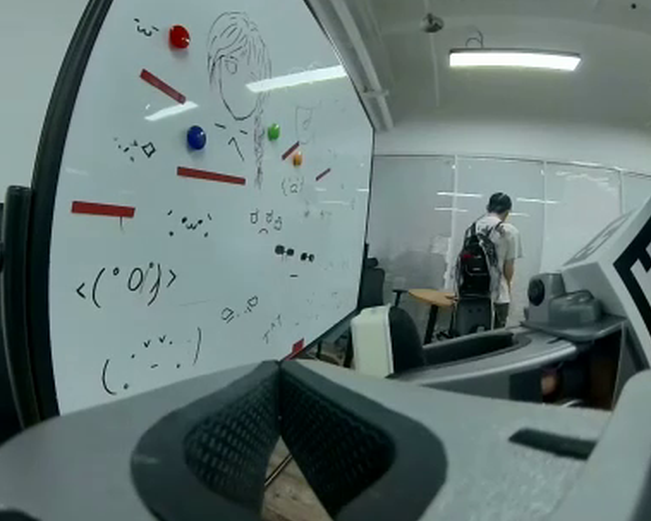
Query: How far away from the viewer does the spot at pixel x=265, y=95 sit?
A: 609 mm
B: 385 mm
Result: B
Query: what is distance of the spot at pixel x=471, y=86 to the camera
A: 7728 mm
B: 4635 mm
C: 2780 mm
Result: C
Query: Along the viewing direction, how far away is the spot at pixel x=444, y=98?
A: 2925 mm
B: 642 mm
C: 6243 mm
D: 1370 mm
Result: A
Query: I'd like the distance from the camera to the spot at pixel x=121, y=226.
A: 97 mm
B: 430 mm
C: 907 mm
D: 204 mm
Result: D
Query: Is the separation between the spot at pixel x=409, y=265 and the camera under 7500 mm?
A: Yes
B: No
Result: A
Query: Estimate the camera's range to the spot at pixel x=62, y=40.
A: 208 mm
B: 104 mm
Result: B
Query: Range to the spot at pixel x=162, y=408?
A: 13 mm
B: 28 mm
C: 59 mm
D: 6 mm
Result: C
